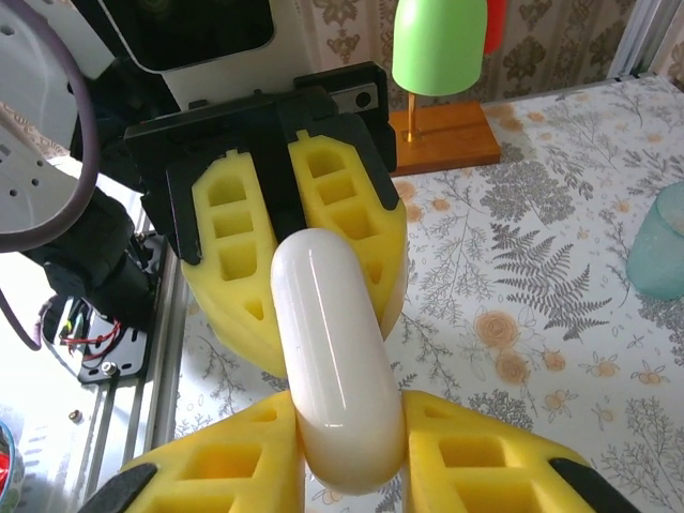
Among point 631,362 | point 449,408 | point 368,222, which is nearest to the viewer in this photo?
point 449,408

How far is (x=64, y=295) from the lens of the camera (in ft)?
1.333

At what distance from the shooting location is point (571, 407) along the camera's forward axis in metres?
0.357

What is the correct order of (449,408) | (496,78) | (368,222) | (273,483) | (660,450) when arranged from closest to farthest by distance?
(273,483) < (449,408) < (368,222) < (660,450) < (496,78)

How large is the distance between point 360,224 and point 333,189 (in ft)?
0.044

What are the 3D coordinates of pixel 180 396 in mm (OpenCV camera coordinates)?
(-159, 138, 411)

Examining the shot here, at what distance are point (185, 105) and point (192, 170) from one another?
0.138 feet

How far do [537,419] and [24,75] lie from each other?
43.7 centimetres

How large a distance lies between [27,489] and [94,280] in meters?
0.195

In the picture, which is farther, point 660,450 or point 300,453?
point 660,450

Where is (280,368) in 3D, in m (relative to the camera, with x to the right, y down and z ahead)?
(-0.015, 0.028, 0.105)

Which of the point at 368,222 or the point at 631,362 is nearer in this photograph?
the point at 368,222

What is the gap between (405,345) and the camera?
1.354 feet

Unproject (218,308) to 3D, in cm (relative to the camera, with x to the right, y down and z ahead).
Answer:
(-3.2, 1.3, 10.8)

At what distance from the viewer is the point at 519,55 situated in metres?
0.655

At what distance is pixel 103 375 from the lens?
425mm

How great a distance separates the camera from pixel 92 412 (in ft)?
1.349

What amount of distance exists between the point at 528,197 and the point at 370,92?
1.344 feet

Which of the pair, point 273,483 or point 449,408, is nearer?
point 273,483

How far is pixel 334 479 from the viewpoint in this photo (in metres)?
0.078

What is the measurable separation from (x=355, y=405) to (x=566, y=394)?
359mm

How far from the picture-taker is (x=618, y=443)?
0.335 m

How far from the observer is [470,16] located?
1.094 ft
